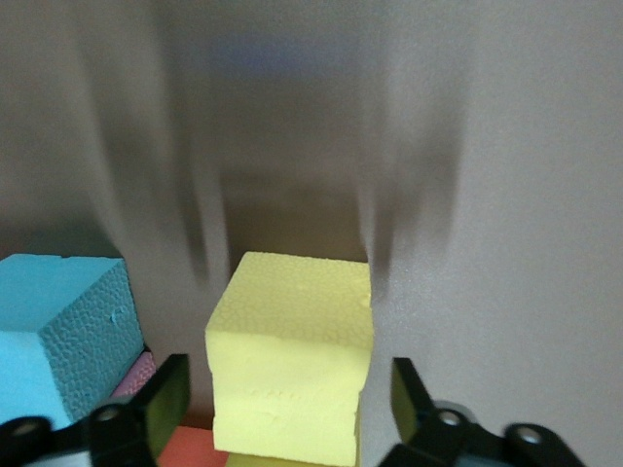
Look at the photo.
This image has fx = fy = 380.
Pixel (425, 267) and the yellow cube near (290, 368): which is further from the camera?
Pixel (425, 267).
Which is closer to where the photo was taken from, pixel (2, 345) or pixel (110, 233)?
Pixel (2, 345).
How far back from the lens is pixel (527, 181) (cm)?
15.5 cm.
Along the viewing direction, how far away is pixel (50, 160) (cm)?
17.2 cm.
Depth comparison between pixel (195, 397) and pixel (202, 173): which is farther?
Pixel (195, 397).
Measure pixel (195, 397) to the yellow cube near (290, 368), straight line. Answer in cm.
12.9 cm.
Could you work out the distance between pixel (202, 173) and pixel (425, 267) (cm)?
11.0 cm.
